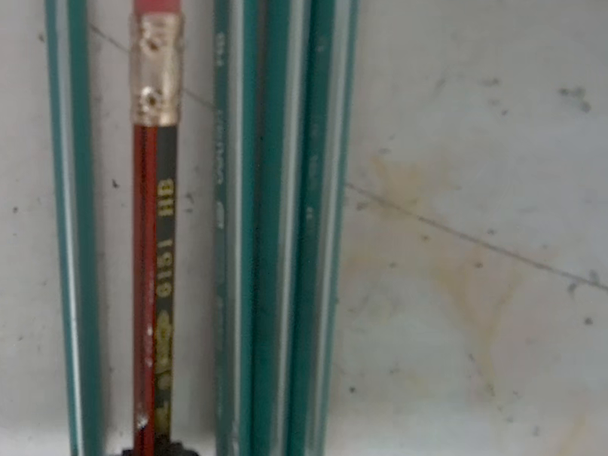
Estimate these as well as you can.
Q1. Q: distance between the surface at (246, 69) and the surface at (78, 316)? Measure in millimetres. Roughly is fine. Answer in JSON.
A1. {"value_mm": 55}

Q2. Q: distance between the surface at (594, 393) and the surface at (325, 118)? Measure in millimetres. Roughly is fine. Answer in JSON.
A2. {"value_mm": 77}

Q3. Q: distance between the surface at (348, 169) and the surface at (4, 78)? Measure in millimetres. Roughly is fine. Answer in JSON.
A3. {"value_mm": 66}

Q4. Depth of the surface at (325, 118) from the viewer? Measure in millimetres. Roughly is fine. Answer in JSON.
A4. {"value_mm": 95}

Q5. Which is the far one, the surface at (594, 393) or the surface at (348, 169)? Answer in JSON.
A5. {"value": "surface at (594, 393)"}

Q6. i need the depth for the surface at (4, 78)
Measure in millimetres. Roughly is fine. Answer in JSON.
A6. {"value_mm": 80}

